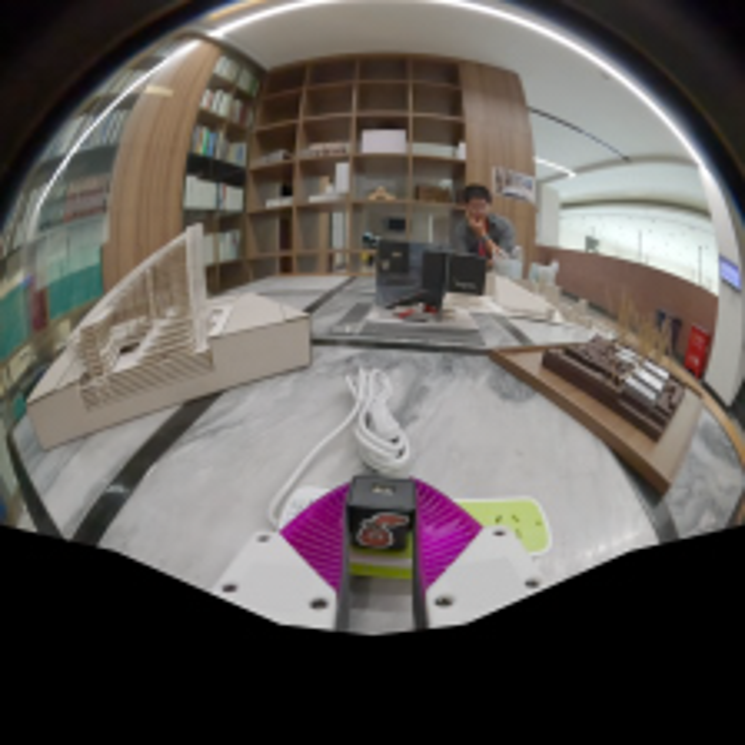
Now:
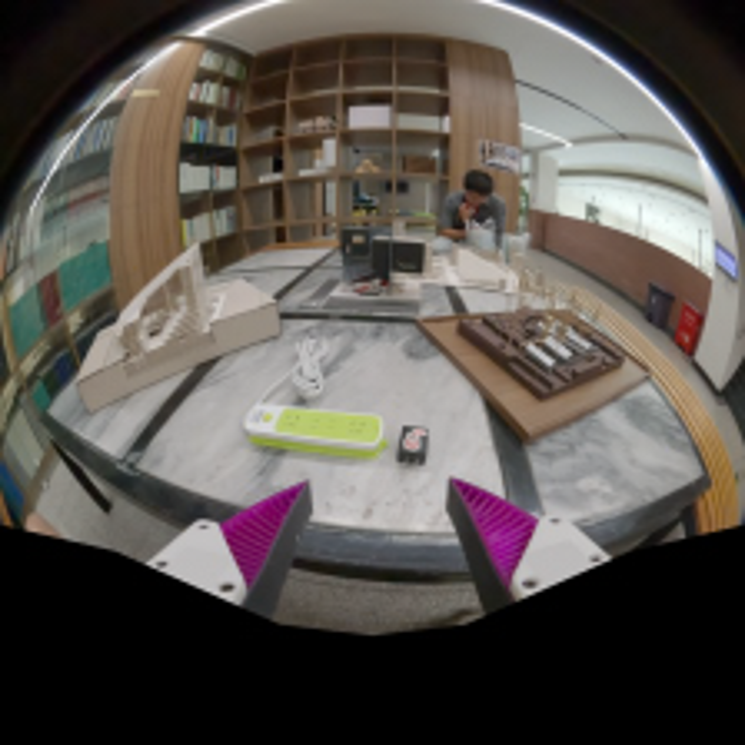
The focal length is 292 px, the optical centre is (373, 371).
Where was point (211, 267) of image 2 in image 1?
[212, 291]
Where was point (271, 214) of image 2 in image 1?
[277, 243]
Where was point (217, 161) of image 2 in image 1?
[225, 180]
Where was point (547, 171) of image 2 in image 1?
[549, 204]
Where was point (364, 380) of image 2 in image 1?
[462, 435]
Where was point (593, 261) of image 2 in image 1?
[599, 294]
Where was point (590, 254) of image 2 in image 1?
[596, 287]
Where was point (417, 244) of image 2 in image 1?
[478, 258]
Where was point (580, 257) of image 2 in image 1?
[586, 291]
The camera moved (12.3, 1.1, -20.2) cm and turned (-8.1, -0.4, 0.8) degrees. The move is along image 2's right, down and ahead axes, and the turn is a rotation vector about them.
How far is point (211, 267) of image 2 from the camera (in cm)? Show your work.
In image 1: (212, 291)
Lens distortion: too large to triangulate
Depth by eye ≈ 243.6 cm
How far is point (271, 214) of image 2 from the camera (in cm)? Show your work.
In image 1: (277, 243)
Lens distortion: too large to triangulate
Depth by eye ≈ 326.3 cm
